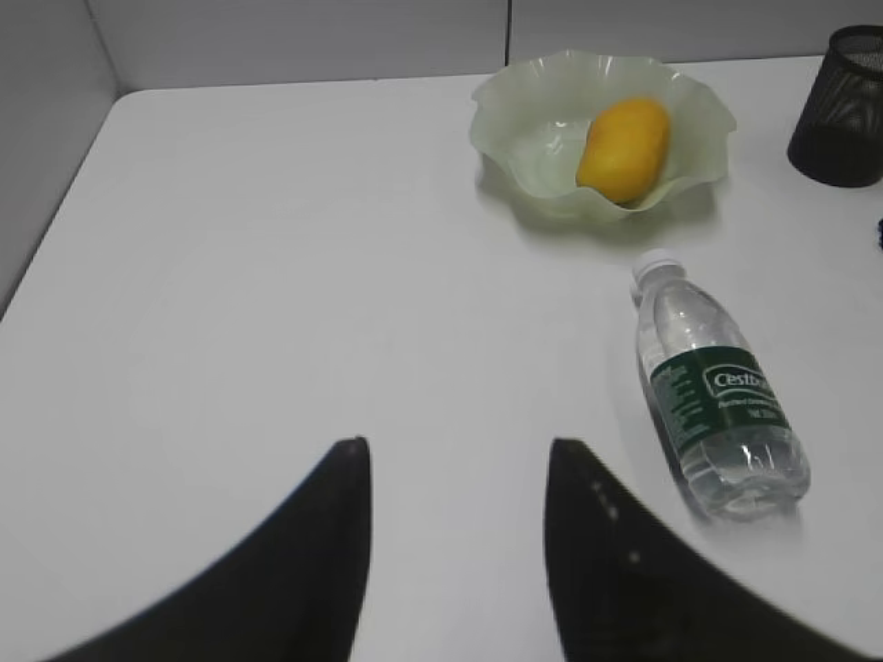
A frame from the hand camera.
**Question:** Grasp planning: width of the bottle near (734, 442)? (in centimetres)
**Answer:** 5.8 cm

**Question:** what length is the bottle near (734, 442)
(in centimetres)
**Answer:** 17.3 cm

